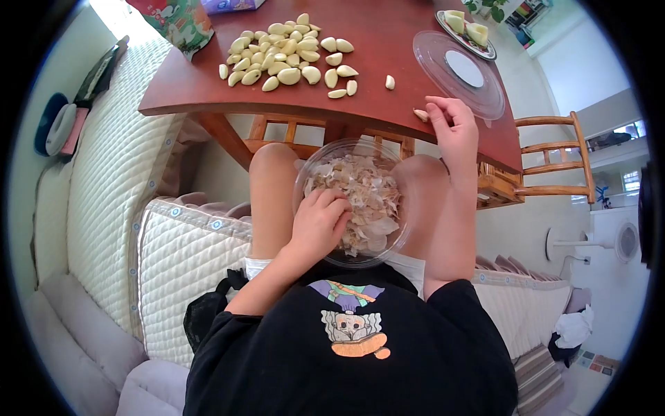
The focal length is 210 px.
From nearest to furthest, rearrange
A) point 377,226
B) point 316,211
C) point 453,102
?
point 453,102 < point 316,211 < point 377,226

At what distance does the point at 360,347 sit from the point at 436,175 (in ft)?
1.160

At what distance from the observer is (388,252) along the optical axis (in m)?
0.417

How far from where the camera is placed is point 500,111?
294 mm

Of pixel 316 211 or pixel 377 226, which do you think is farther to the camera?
pixel 377 226

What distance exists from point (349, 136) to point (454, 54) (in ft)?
0.979

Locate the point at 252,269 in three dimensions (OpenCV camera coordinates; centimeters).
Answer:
(-17.6, 12.3, 44.4)

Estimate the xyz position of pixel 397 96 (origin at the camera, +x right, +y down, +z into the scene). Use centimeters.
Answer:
(10.0, -17.9, 27.7)

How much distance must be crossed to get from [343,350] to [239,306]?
0.673 ft

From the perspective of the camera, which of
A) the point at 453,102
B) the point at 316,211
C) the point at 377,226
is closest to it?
the point at 453,102

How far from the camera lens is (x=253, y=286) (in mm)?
333

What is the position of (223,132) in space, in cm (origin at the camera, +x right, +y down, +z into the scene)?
(-27.4, -20.8, 46.1)

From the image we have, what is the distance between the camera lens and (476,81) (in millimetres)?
287

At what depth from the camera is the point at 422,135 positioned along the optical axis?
0.947 ft

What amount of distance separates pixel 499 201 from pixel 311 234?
3.251 feet

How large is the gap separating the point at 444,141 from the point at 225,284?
0.541 m

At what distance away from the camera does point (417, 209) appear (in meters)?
0.415

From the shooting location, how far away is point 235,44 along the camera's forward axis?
230 mm

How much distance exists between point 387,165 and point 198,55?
1.506ft

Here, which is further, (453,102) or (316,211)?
(316,211)

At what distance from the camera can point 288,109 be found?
1.077ft

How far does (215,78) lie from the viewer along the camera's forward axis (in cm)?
25.2
